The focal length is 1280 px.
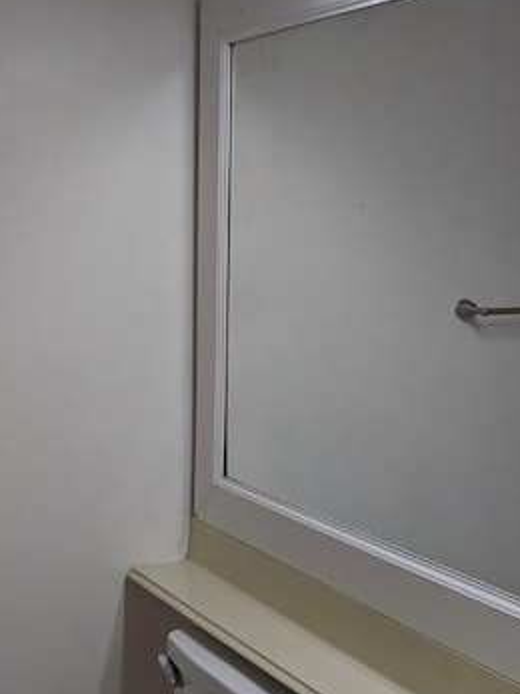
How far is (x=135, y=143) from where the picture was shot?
7.90 ft

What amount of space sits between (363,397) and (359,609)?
345mm

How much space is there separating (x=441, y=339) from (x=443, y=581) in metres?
0.36

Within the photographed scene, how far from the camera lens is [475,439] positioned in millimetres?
1840

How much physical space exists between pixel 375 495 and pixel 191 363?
1.99 feet

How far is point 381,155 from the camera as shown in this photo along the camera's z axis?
2.06 m

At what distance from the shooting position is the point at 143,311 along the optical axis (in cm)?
244

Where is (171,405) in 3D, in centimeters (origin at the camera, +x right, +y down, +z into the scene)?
(-17, 11, 248)

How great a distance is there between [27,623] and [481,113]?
4.12 ft

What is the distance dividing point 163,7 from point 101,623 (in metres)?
1.17

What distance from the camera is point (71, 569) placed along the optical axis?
7.91ft

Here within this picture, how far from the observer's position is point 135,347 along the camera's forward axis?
8.01ft

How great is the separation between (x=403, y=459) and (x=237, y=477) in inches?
19.6

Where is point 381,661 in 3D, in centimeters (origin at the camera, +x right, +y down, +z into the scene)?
(18, 47, 190)

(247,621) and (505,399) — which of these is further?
(247,621)

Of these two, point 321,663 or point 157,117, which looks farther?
point 157,117

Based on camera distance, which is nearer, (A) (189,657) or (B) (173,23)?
(A) (189,657)

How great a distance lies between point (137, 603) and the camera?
2.45 meters

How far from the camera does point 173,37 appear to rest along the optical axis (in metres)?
2.43

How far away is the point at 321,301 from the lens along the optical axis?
219 centimetres

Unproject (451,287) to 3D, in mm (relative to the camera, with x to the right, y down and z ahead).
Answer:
(277, -86, 1900)
